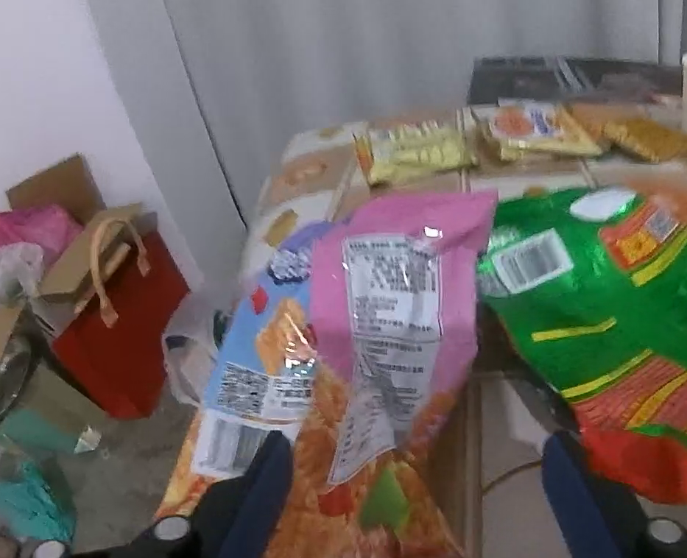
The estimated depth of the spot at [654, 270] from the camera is 208 mm.
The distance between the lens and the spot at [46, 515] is 702 mm.
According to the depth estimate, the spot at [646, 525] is 67 mm from the camera.
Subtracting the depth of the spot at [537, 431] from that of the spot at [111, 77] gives 619 mm.
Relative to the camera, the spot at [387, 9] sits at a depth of 920 mm.
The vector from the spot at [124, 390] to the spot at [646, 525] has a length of 986 mm.
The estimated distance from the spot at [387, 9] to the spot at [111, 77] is 621 mm.
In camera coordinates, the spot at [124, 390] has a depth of 875 mm.
